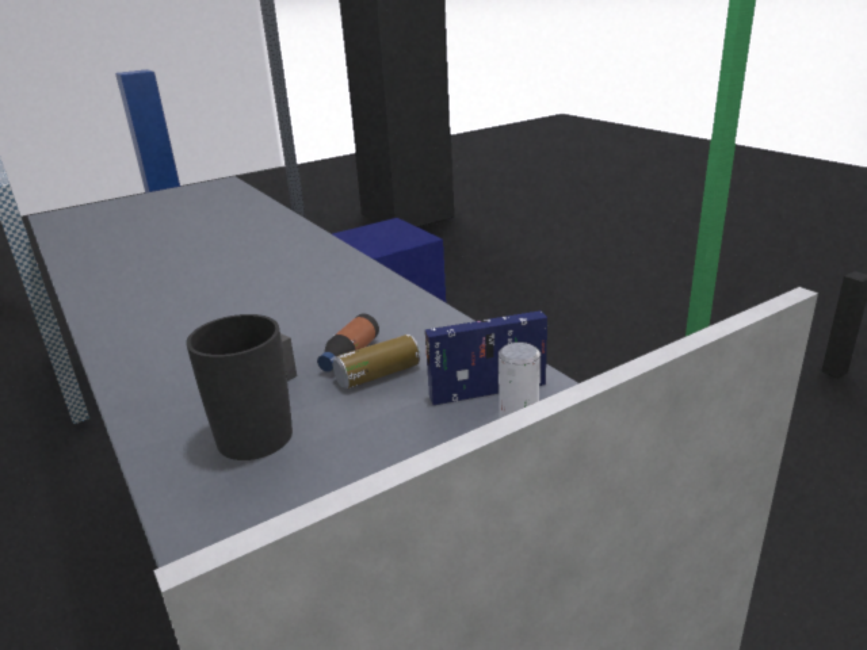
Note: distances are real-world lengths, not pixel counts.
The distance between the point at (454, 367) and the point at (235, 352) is 31.3 cm.
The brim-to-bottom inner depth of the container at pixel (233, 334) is 16.3 cm.
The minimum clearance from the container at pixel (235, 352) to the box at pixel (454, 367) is 20.1 cm.
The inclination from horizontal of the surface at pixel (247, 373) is 89°.
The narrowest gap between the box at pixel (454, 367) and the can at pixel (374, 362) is 7.7 cm.
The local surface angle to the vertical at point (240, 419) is 3°.
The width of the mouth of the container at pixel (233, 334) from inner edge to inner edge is 10.9 cm.
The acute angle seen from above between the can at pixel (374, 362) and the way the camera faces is 61°.
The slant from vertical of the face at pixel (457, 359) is 0°.
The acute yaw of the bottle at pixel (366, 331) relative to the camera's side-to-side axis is 66°.
